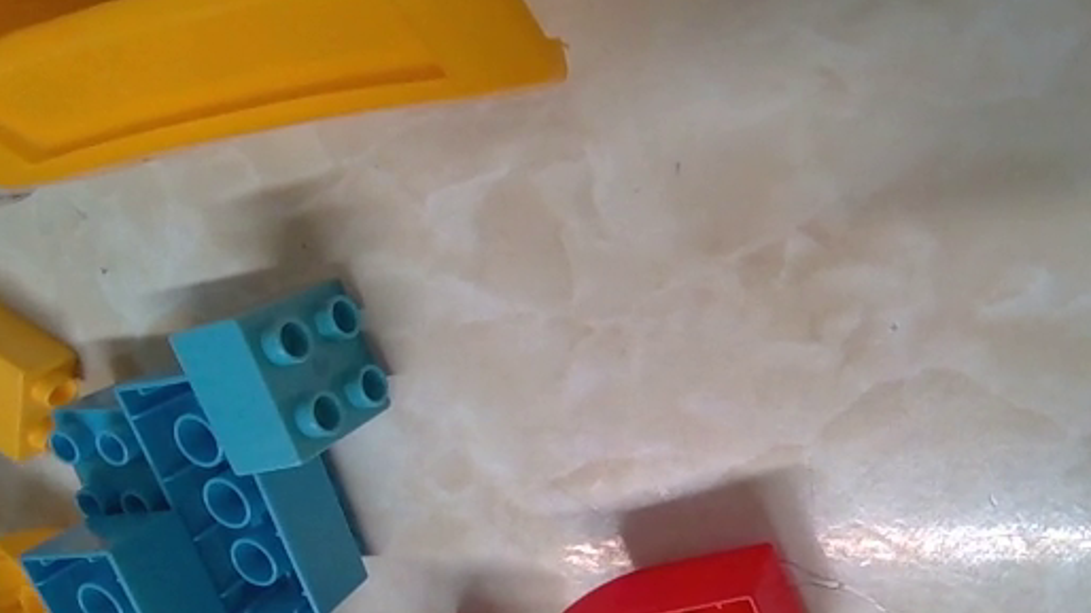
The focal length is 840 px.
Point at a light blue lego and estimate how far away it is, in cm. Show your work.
Location: (287, 378)
Opposite edges: (207, 411), (369, 347)
Size in the image = sqrt((369 - 207)^2 + (411 - 347)^2) = 174 px
Physical size: about 3.6 cm
Depth = focal length * physical size / size in the image = 840 * 3.6 / 174 = 17.4 cm
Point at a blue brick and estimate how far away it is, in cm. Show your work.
Location: (94, 442)
Opposite edges: (76, 403), (127, 513)
Size in the image = sqrt((127 - 76)^2 + (513 - 403)^2) = 121 px
Physical size: about 2.9 cm
Depth = focal length * physical size / size in the image = 840 * 2.9 / 121 = 20.1 cm
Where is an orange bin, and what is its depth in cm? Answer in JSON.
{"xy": [141, 39], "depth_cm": 12.6}
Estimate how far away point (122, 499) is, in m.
0.200
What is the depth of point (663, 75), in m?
0.147
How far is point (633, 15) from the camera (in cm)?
14.5
